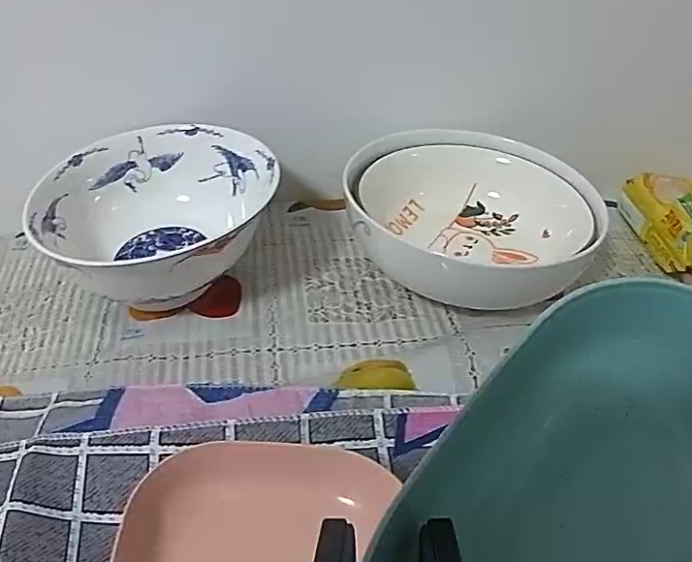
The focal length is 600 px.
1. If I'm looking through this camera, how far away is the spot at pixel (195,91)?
Roughly 18.1 in.
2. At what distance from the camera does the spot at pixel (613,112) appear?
Roughly 20.3 in.
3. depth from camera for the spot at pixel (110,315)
Roughly 16.0 in.
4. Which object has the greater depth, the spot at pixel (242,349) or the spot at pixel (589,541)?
The spot at pixel (242,349).
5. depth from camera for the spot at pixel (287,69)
Roughly 18.2 in.
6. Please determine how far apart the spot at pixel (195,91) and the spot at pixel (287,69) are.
Roughly 3.0 in.
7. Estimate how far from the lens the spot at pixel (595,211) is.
Roughly 16.8 in.
